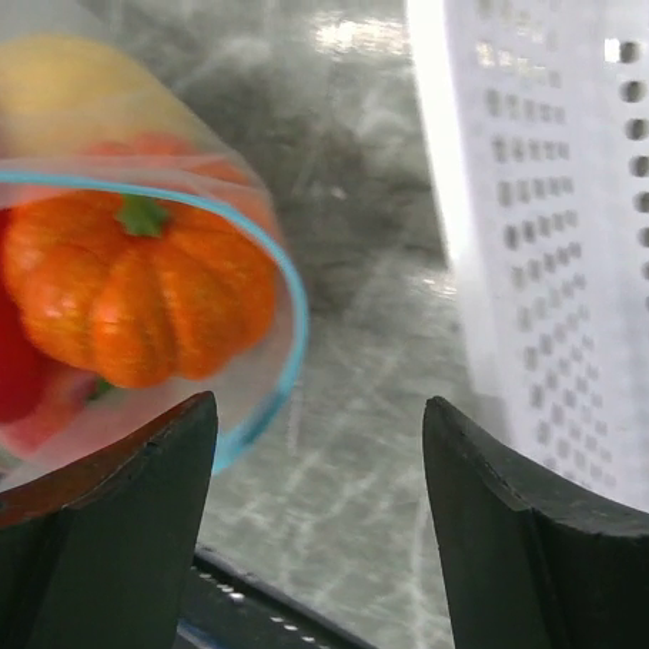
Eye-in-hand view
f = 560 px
Prompt: In this wrist-cam shot, is the white perforated plastic basket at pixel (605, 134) on the left or the right side of the fingers? Format: JSON
Response: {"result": "right"}

Prompt: Find the depth of the white perforated plastic basket. Measure in inches. Format: JSON
Response: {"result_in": 7.3}

